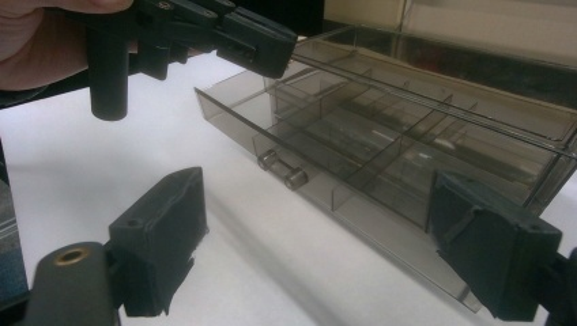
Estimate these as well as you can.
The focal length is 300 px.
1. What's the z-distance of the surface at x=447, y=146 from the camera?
~19.0 centimetres
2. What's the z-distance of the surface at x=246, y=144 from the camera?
~21.4 centimetres
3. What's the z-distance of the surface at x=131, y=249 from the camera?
~6.3 centimetres
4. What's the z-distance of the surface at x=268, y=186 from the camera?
~28.4 centimetres
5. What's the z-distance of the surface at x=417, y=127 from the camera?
~19.7 centimetres
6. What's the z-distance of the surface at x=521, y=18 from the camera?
~111.5 centimetres
